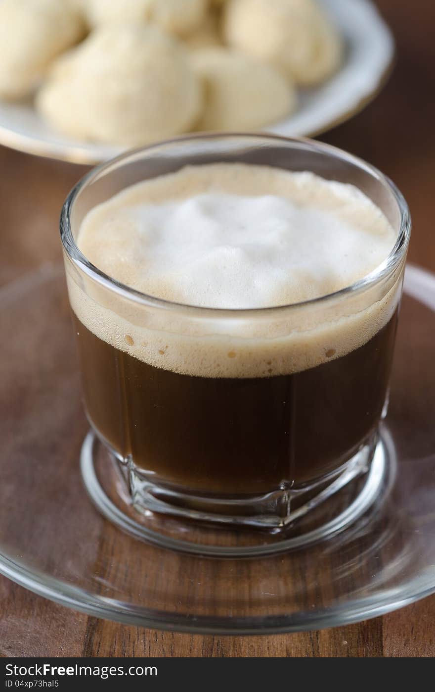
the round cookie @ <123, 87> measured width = 3.8 cm
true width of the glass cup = 8.1 cm
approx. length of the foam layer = 6.9 cm
